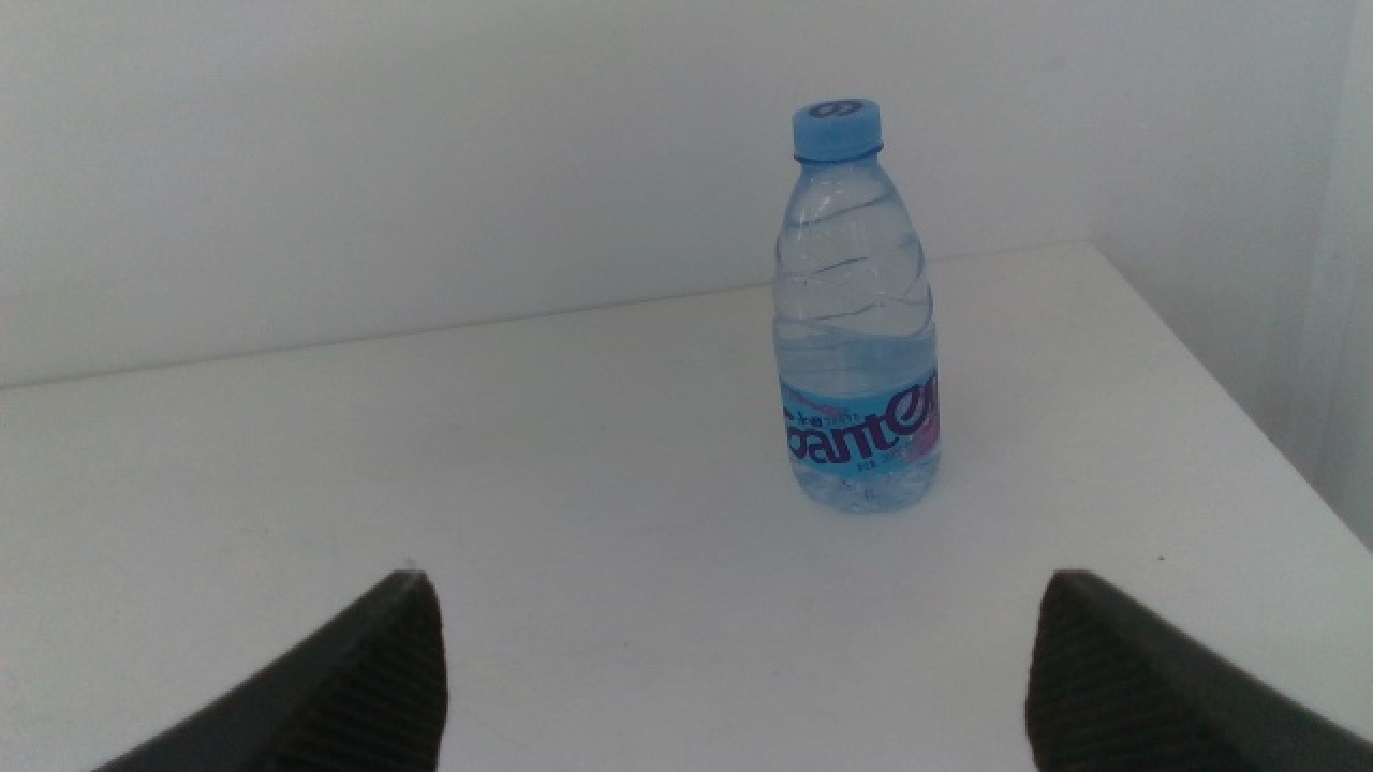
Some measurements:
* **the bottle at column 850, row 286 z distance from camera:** 36 cm.
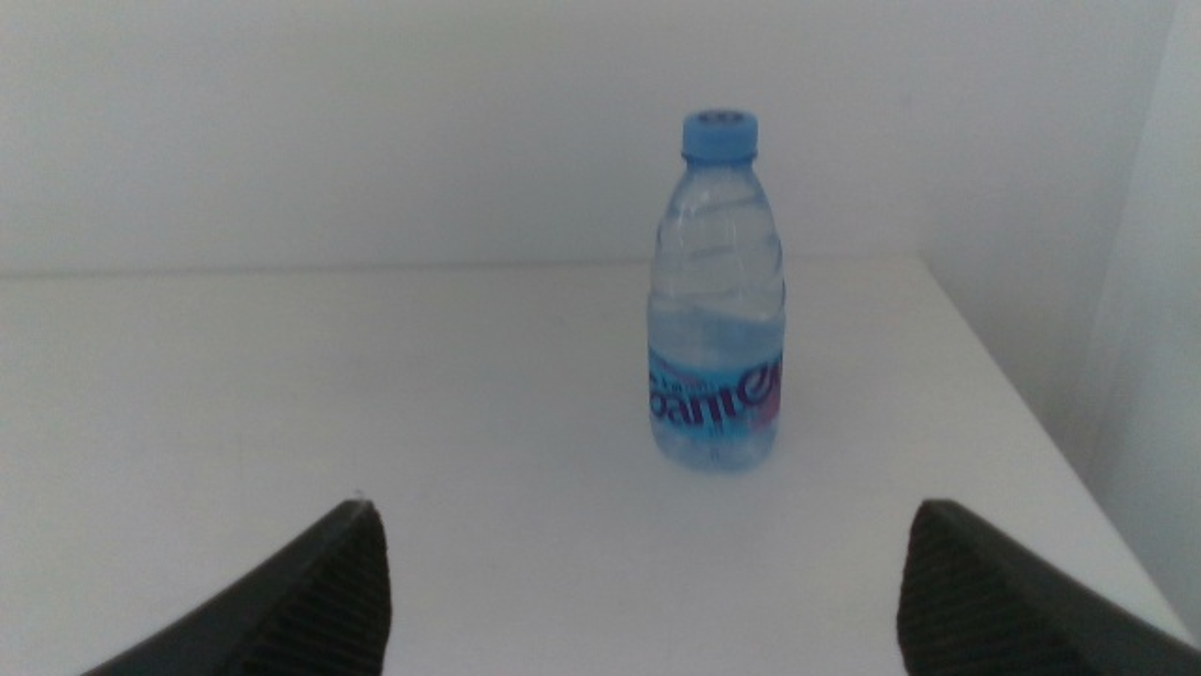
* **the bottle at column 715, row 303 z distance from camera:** 37 cm.
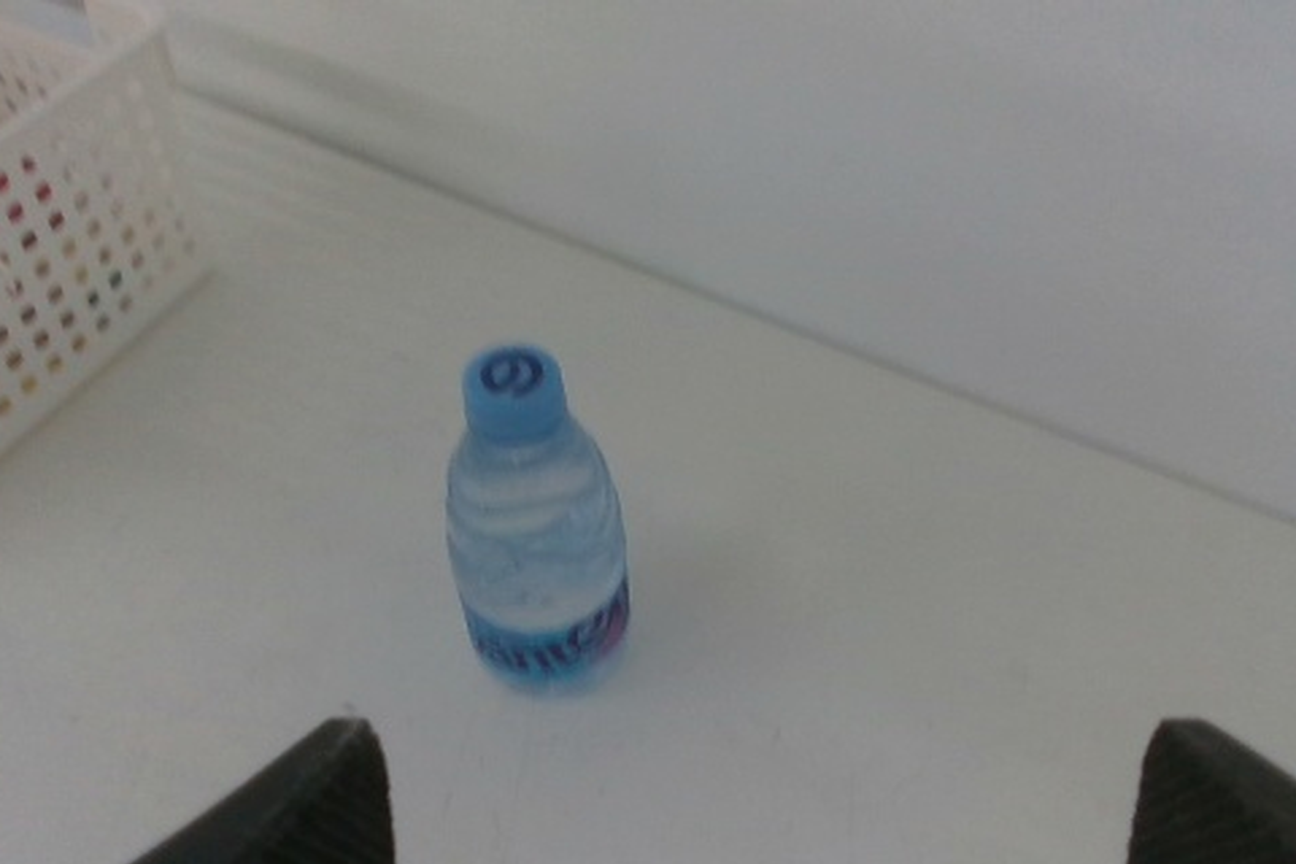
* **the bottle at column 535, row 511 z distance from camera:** 41 cm.
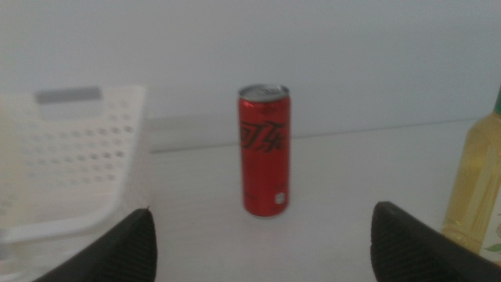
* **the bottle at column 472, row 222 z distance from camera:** 33 cm.
